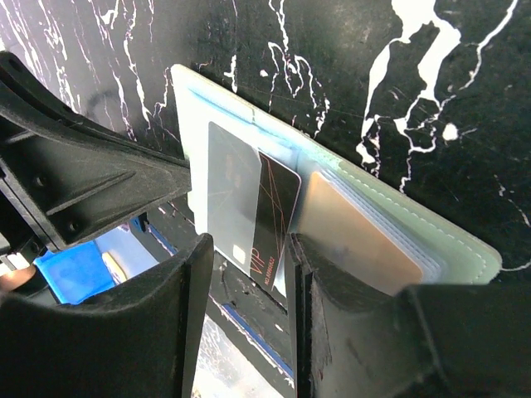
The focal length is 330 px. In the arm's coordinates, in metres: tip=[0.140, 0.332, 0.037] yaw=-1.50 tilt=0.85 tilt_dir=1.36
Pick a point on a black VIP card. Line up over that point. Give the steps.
Black VIP card: at (279, 182)
Where the gripper would land: (270, 225)
Gap right in the image ≈ 0.003 m
Gap up in the image ≈ 0.026 m
Image right, in the arm's axes = (cos(yaw), sin(yaw)) = (cos(-1.50), sin(-1.50)) = (0.071, -0.997)
Image up, in the arm's axes = (-sin(yaw), cos(yaw)) = (0.997, 0.071)
Move = gap right * image right + gap up * image up = 0.003 * (0.071, -0.997) + 0.026 * (0.997, 0.071) = (0.026, -0.001) m
New position = tip + move = (0.140, 0.332) + (0.026, -0.001) = (0.166, 0.331) m
Length of the move = sqrt(0.026^2 + (-0.001)^2) = 0.026 m
Lined up already (within 0.02 m)? 0.026 >= 0.02, so no
